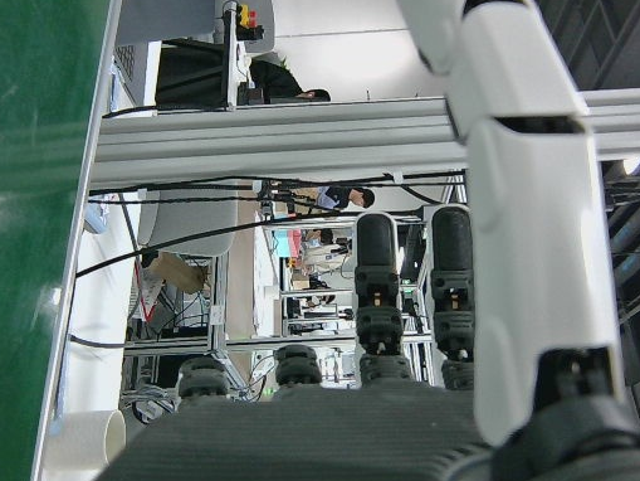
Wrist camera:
The spot at pixel 418,105 appears at a camera distance of 52.6 cm.
The spot at pixel 223,158 appears at a camera distance of 52.2 cm.
The spot at pixel 591,223 appears at a camera distance of 8.2 cm.
The spot at pixel 513,217 appears at a camera distance of 8.2 cm.
The spot at pixel 321,436 appears at a camera distance of 8.9 cm.
The spot at pixel 89,34 appears at a camera distance of 36.8 cm.
From where the picture was taken, the spot at pixel 233,110 is about 55.4 cm away.
